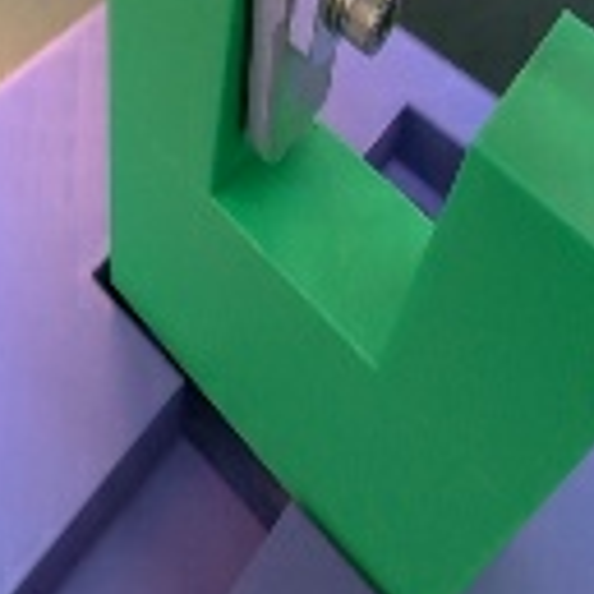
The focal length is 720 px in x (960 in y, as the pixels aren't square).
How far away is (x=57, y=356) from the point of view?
0.18m

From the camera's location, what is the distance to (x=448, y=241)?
0.11 m

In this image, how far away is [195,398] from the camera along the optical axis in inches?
7.58

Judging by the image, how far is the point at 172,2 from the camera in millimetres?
119

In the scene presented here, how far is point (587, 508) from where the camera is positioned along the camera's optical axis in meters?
0.19

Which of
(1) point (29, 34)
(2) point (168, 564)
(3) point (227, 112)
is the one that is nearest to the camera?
(3) point (227, 112)

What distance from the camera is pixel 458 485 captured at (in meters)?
0.13

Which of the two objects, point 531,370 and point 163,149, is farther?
point 163,149

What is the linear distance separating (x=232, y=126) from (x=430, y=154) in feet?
0.42

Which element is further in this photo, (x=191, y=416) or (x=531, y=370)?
(x=191, y=416)

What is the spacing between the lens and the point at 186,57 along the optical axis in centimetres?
12.4

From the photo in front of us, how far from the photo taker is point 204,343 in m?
0.17

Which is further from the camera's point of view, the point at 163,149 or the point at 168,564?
the point at 168,564

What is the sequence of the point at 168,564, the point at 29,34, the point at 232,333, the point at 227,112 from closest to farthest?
the point at 227,112
the point at 232,333
the point at 168,564
the point at 29,34

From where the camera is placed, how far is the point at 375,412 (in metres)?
0.14

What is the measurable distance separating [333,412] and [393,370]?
0.070 feet

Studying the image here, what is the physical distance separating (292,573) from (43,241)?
0.304 feet

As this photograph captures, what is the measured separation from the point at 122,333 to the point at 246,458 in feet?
0.14

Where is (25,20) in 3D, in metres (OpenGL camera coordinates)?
(-0.123, 0.094, -0.306)

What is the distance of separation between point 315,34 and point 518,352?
46mm

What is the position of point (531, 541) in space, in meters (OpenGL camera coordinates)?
(0.053, -0.042, -0.181)

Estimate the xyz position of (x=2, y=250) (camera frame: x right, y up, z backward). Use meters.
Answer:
(-0.081, 0.009, -0.189)

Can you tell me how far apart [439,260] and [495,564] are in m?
0.09
